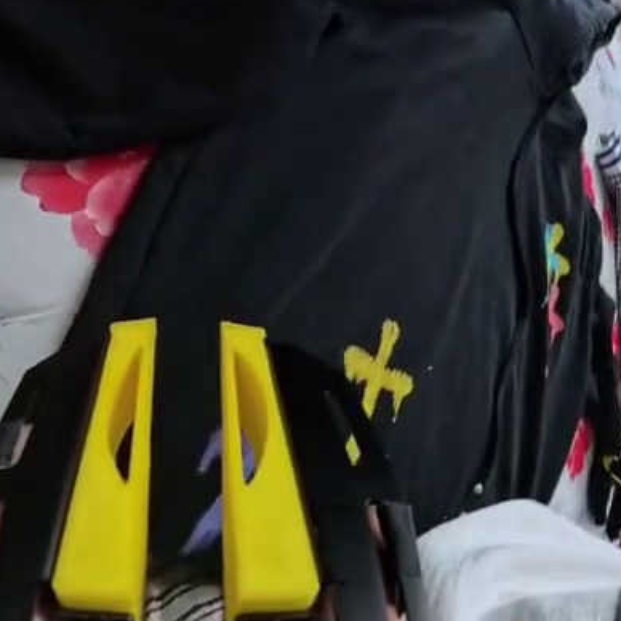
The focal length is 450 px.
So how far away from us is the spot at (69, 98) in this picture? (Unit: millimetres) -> 221 millimetres
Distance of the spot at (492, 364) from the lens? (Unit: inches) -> 18.6 inches
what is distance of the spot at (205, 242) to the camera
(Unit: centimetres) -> 27.8 centimetres
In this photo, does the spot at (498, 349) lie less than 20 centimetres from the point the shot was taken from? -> No
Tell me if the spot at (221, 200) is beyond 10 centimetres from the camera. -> Yes
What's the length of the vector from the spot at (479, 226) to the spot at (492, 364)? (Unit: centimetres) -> 14.2 centimetres
